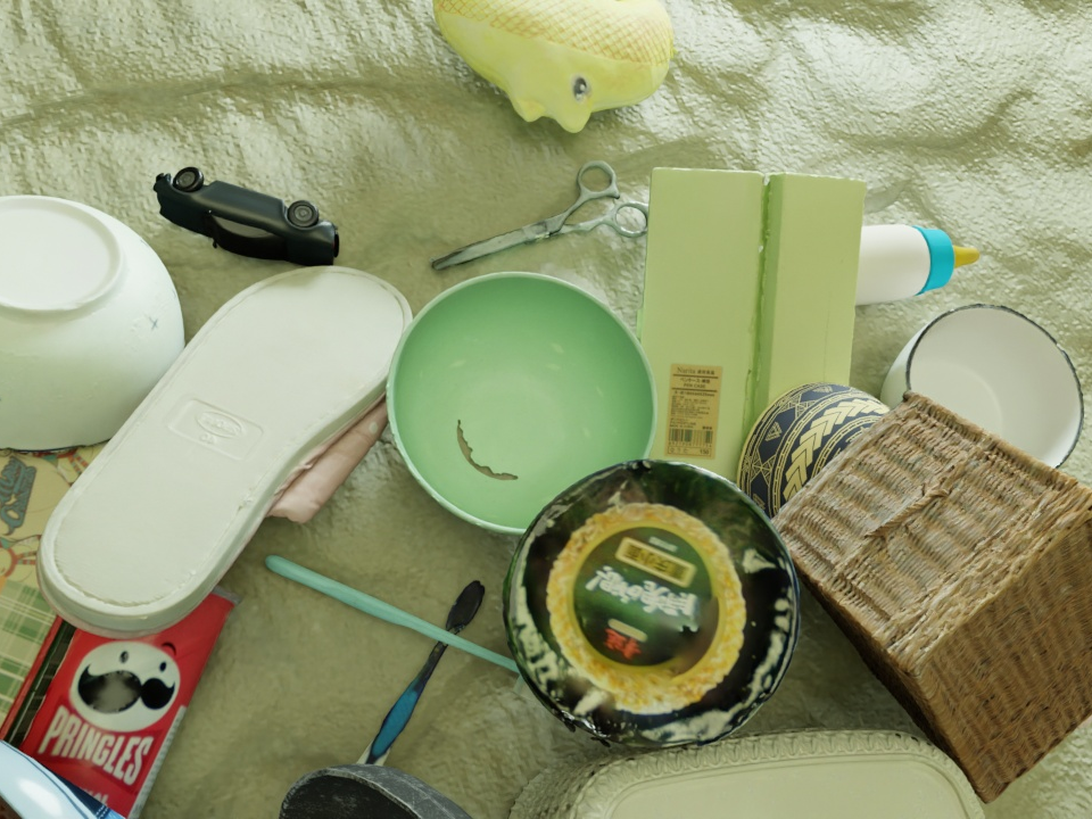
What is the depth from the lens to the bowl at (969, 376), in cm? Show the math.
Edge pixels: (894, 360), (1081, 429)
Real size across the view ≈ 12.5 cm
Apparent size = √((1081 − 894)² + (429 − 360)²) = 199 px
Focal length ≈ 1040 px
Distance = focal length × real size / apparent size = 1040 × 12.5 / 199 = 65.3 cm
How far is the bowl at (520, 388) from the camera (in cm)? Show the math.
Edge pixels: (386, 403), (655, 403)
Real size across the view ≈ 15.5 cm
Apparent size = 655 − 386 = 269 px
Distance = focal length × real size / apparent size = 1040 × 15.5 / 269 = 59.9 cm
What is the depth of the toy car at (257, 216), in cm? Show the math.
Edge pixels: (153, 189), (339, 245)
Real size across the view ≈ 11.7 cm
Apparent size = √((339 − 153)² + (245 − 189)²) = 194 px
Distance = focal length × real size / apparent size = 1040 × 11.7 / 194 = 62.7 cm
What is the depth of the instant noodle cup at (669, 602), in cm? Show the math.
Edge pixels: (503, 602), (799, 602)
Real size across the view ≈ 15.1 cm
Apparent size = 799 − 503 = 296 px
Distance = focal length × real size / apparent size = 1040 × 15.1 / 296 = 53.1 cm
